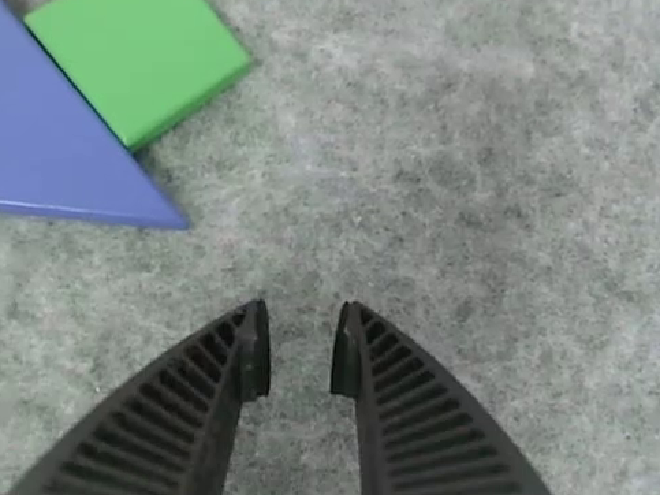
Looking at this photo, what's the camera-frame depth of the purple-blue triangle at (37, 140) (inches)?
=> 5.0 in.
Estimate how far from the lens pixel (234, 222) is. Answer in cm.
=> 14.6 cm.
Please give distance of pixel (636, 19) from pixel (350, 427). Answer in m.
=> 0.142 m.
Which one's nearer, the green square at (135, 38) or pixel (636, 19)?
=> The green square at (135, 38).
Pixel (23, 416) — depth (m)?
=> 0.131 m.
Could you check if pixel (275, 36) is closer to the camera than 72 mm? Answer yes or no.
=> No.
